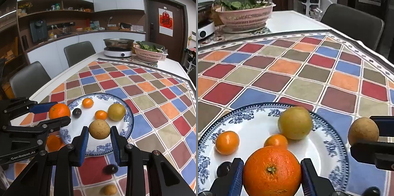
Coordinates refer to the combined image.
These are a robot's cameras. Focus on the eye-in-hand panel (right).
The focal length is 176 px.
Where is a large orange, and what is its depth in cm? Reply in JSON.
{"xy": [272, 176], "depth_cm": 9.6}
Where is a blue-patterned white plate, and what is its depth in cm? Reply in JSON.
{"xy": [255, 124], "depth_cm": 28.3}
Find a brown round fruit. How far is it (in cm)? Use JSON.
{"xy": [362, 134], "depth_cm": 11.9}
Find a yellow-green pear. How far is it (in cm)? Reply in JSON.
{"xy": [295, 122], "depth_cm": 23.5}
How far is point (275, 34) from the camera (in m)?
0.62
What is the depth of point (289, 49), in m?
0.51
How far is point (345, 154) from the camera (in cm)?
22.4
